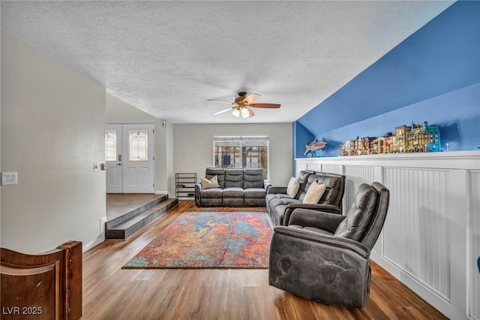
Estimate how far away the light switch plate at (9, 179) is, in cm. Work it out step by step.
Edge pixels: (1, 178), (17, 178)
Real size ≈ 14.9 cm
Size in pixels = 17 - 1 = 16 px
Focal length ≈ 220 px
Distance = focal length × real size / size in pixels = 220 × 14.9 / 16 = 204.9 cm
